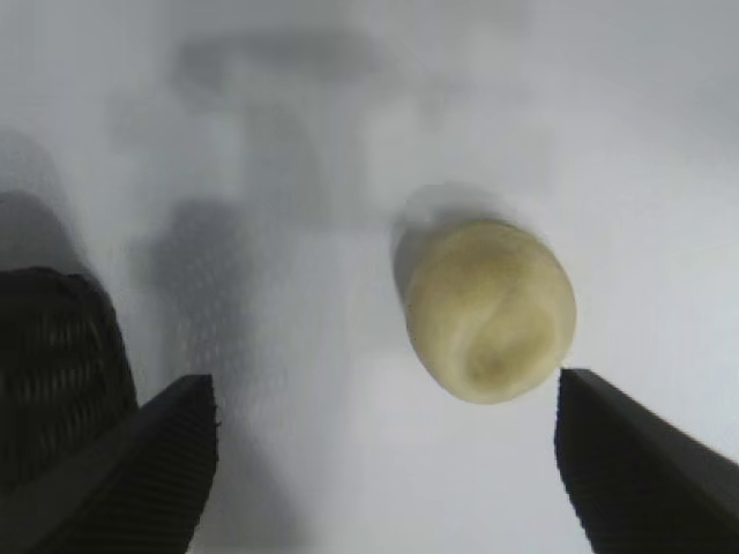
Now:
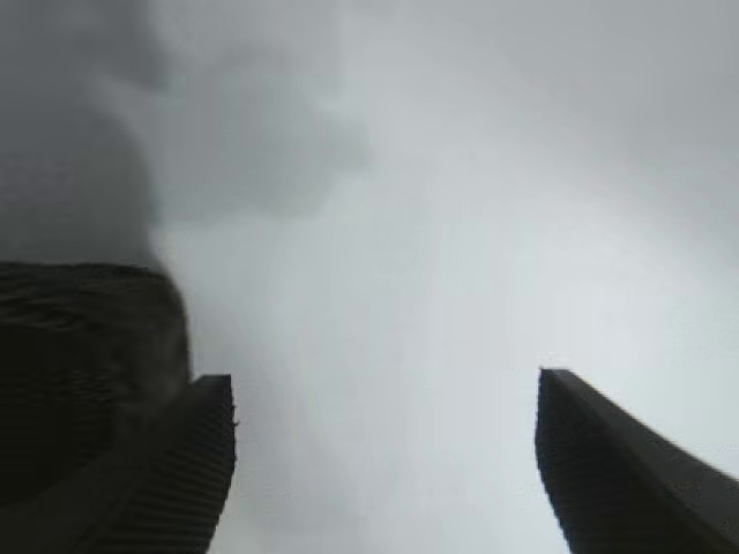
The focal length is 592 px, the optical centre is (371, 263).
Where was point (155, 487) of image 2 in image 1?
on the gripper
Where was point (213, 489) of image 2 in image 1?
on the gripper
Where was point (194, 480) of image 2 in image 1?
on the gripper
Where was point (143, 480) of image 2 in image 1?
on the gripper
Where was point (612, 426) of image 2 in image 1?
on the gripper
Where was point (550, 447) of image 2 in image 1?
on the gripper
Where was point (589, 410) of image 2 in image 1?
on the gripper
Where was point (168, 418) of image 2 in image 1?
on the gripper
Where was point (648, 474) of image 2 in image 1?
on the gripper
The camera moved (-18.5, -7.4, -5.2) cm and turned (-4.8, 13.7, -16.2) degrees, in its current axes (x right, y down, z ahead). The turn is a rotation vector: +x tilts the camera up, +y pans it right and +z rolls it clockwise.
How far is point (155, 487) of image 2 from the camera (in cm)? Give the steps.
Match in image 1: it moves with the camera, so can't triangulate
Estimated depth ≈ 8.4 cm
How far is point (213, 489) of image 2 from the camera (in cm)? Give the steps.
Match in image 1: it moves with the camera, so can't triangulate
Estimated depth ≈ 10.8 cm
